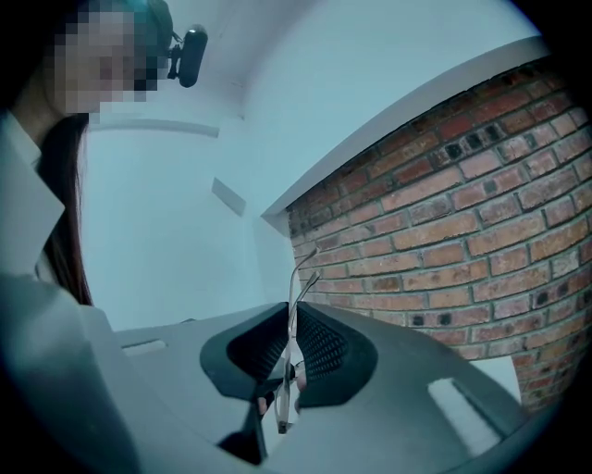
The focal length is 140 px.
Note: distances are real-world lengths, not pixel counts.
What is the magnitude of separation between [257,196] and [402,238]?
24.93 inches

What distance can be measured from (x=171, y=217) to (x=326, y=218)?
73.2 cm

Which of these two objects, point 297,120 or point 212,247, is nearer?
point 297,120

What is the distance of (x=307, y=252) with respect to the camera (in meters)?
0.648

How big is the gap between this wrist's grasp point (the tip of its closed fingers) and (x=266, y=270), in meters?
0.580

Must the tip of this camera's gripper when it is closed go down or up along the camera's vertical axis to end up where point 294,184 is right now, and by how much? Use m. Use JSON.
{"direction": "up", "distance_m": 0.232}

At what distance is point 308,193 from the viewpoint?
0.628 m

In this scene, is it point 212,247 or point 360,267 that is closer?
point 360,267

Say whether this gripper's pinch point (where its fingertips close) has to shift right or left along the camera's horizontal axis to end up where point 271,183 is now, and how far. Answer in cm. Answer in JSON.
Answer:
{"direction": "left", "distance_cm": 10.2}

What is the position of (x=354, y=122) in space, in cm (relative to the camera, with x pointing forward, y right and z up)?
(27.8, 14.4, 28.1)

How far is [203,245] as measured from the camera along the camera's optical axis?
0.594 m

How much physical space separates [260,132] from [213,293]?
2.793ft

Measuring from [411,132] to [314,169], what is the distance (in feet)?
1.060

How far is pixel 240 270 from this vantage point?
0.647m

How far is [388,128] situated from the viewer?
0.923 ft

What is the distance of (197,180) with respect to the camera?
0.640 metres

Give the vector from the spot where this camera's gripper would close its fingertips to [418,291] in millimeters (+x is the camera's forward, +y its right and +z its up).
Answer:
(186, 337, -99)

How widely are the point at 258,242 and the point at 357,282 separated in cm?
47.4

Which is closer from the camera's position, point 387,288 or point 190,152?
point 387,288

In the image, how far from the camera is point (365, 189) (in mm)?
419

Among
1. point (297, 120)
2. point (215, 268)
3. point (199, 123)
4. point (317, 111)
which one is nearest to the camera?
point (317, 111)

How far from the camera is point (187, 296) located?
505mm

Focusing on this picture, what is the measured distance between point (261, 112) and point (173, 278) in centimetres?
97.5

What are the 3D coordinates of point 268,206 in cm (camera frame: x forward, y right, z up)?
(60.7, -12.6, 12.6)

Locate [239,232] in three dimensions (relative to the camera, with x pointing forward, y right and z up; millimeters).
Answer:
(685, -298, 12)

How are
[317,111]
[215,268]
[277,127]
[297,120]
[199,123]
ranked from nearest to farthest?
[317,111]
[297,120]
[277,127]
[215,268]
[199,123]

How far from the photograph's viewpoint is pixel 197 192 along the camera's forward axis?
2.069 ft
